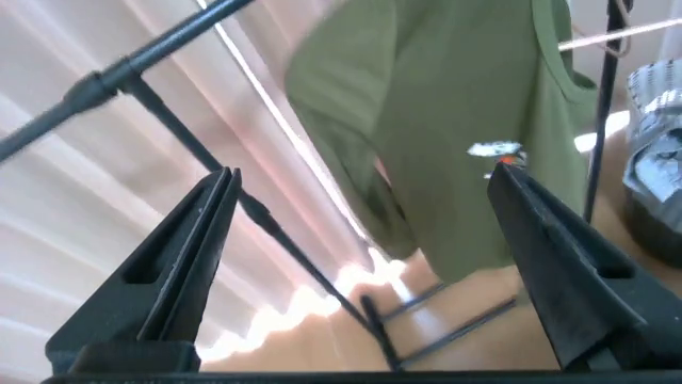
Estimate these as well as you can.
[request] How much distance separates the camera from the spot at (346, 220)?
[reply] In this image, the depth of the spot at (346, 220) is roughly 110 cm.
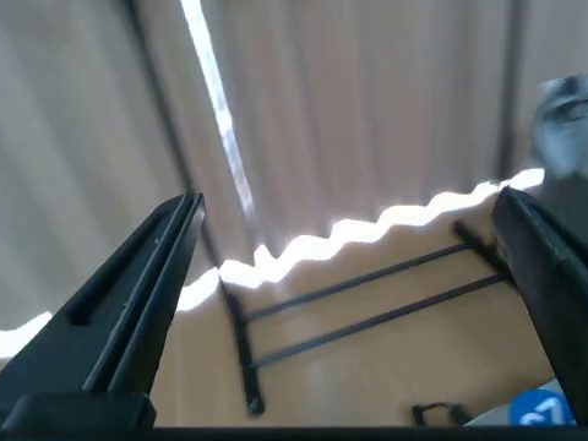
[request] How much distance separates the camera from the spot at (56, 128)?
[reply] In this image, the depth of the spot at (56, 128) is roughly 94 cm.
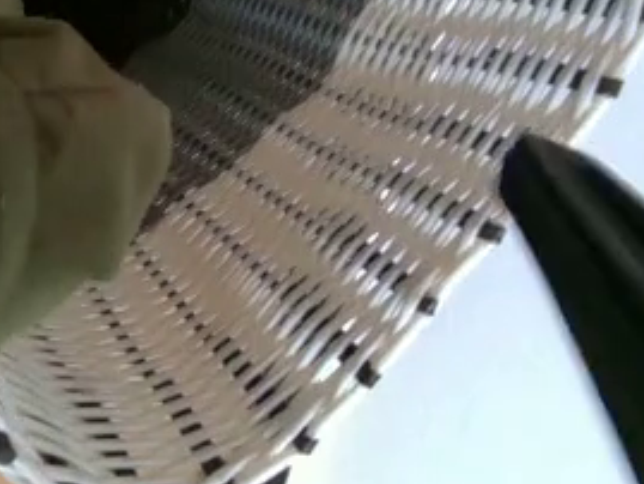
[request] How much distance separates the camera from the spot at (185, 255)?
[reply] In this image, the depth of the spot at (185, 255) is roughly 37 cm.
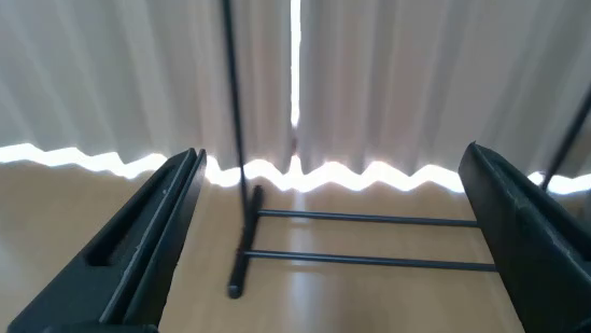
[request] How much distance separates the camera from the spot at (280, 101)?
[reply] In this image, the depth of the spot at (280, 101) is roughly 105 cm.
